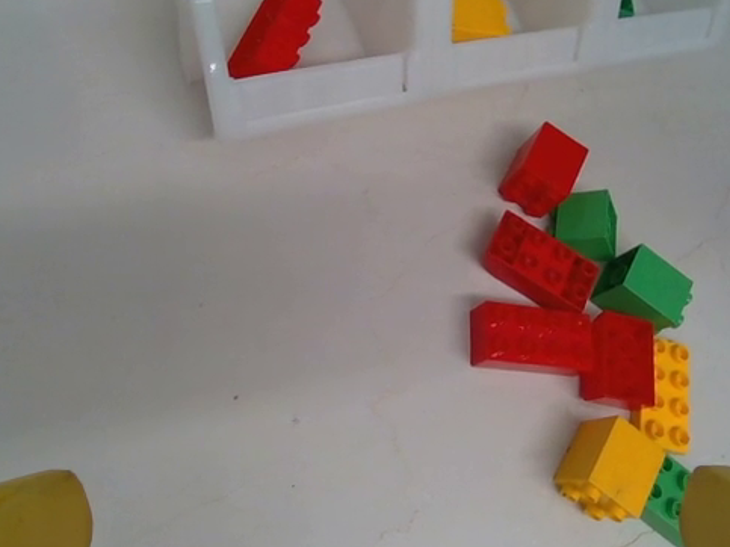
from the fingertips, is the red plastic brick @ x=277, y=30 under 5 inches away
Nope.

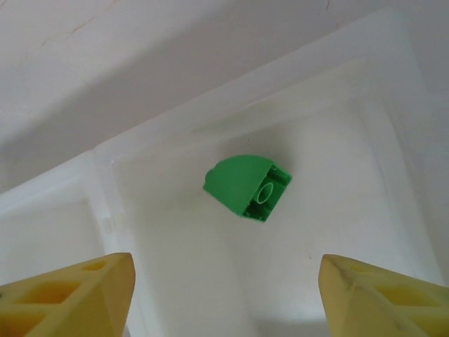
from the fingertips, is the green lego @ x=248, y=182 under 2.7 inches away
Yep.

